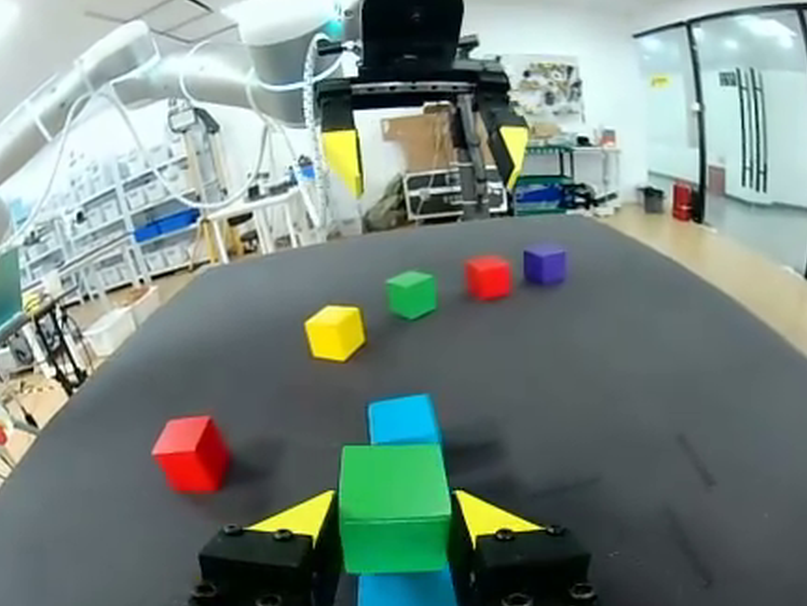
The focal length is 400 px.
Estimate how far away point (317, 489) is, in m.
0.184
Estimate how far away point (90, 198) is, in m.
3.497
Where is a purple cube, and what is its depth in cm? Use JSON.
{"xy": [543, 260], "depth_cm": 34.7}
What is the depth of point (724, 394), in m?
0.189
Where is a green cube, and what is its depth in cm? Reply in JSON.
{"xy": [394, 496], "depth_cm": 9.9}
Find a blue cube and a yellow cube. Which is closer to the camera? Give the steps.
Blue cube: pixel (399, 422), depth ≈ 17.7 cm
Yellow cube: pixel (336, 329), depth ≈ 27.7 cm
Comparison: 17.7 < 27.7
Closer to the camera: blue cube
